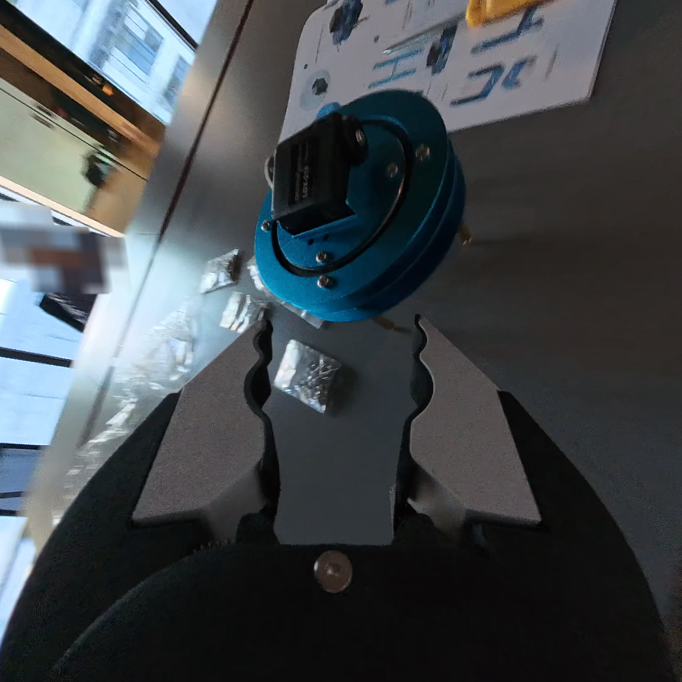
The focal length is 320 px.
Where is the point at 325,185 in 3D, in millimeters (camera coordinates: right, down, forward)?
(-7, -67, 141)

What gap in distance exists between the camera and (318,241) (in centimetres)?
16.6

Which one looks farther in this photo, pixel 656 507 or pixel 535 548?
pixel 656 507

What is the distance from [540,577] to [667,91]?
233 millimetres

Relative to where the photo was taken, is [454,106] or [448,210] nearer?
[448,210]

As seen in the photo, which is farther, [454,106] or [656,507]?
[454,106]

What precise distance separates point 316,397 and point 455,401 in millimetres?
155

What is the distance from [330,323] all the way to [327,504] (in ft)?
0.42

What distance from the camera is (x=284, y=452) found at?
242mm

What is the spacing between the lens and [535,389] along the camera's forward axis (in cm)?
15.7

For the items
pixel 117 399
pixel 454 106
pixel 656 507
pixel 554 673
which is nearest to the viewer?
pixel 554 673

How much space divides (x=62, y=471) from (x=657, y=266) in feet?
2.34

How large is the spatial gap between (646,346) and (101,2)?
444.3 centimetres

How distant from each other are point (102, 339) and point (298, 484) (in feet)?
1.60

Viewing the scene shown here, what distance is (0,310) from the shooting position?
2.60m

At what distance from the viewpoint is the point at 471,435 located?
7.7cm

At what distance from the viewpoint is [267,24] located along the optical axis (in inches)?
18.31

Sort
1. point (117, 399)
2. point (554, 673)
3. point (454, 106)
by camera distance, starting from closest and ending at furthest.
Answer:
point (554, 673) < point (454, 106) < point (117, 399)

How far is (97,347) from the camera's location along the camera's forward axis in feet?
1.76

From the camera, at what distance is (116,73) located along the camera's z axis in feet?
9.67

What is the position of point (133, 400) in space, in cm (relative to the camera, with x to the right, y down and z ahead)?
(-24.7, 7.1, 38.1)

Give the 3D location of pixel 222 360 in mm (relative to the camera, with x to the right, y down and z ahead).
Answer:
(-39, 6, 106)

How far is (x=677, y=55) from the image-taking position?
6.38 inches
